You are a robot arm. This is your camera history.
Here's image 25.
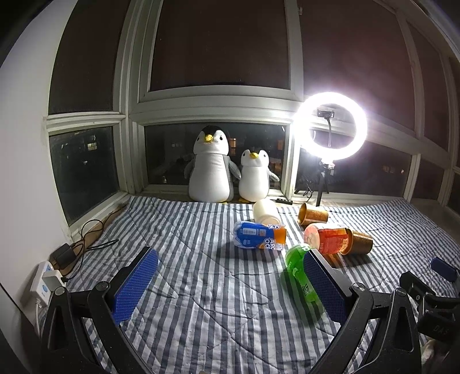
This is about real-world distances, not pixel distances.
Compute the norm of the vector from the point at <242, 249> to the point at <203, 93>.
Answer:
0.587 m
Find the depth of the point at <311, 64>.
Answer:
0.550 m
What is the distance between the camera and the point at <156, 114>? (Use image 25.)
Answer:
0.648 m
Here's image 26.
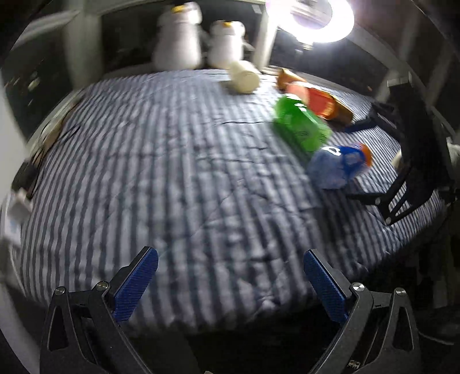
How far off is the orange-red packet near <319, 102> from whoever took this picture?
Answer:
0.340 m
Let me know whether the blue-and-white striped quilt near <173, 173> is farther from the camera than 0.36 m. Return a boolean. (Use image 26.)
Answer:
false
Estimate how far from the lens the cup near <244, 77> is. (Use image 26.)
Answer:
0.372 m
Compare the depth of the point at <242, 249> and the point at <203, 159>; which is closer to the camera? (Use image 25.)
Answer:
the point at <242, 249>
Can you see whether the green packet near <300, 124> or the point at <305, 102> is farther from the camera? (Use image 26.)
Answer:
the point at <305, 102>
